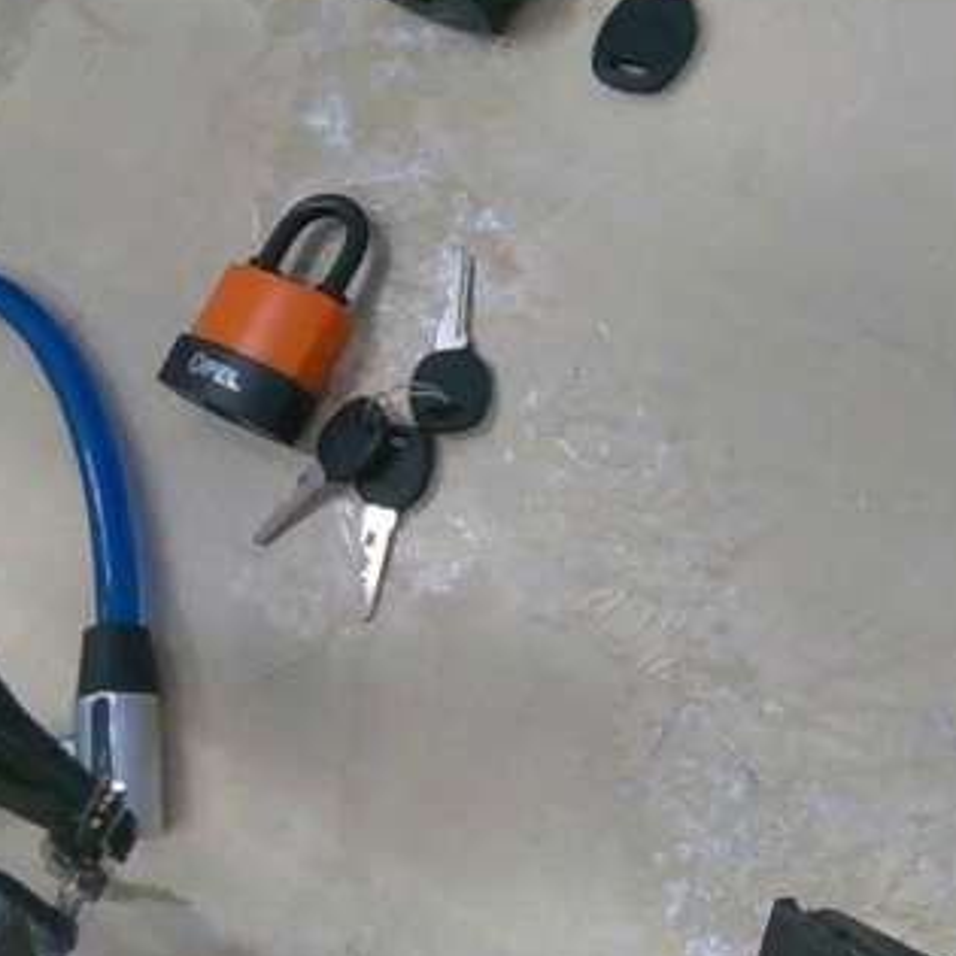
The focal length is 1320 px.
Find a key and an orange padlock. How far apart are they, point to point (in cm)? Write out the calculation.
Key: at (353, 438), depth ≈ 36.5 cm
Orange padlock: at (256, 353), depth ≈ 36.9 cm
Difference in the image plane ≈ 3.7 cm
Depth difference = 36.9 - 36.5 = 0.4 cm
Distance = √(difference in the image plane² + depth difference²) = √(3.7² + 0.4²) = 3.7 cm
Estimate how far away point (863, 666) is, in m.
0.304
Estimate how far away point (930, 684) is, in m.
0.297
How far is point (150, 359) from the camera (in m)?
0.416
